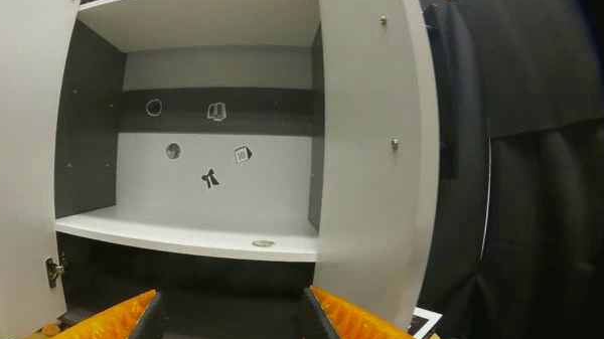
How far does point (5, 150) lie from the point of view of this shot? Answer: 0.308 metres
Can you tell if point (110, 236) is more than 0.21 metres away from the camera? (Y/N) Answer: Y
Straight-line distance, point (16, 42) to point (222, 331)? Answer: 0.717 metres
